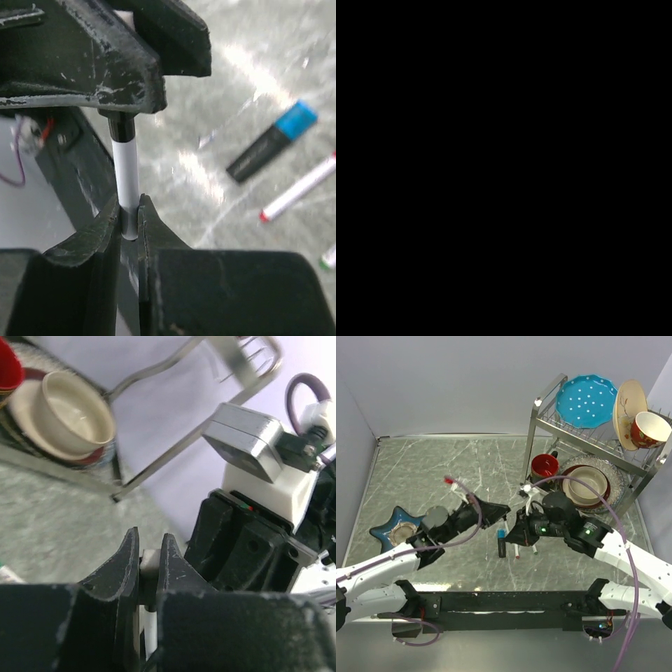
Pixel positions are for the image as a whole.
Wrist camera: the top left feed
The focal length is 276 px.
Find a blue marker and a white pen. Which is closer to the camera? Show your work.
Blue marker: pixel (270, 141), depth ≈ 28.8 cm
White pen: pixel (124, 175), depth ≈ 11.8 cm
Comparison: 11.8 < 28.8
Closer to the camera: white pen
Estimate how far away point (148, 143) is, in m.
0.384
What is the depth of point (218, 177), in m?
0.330
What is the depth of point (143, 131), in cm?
38.9
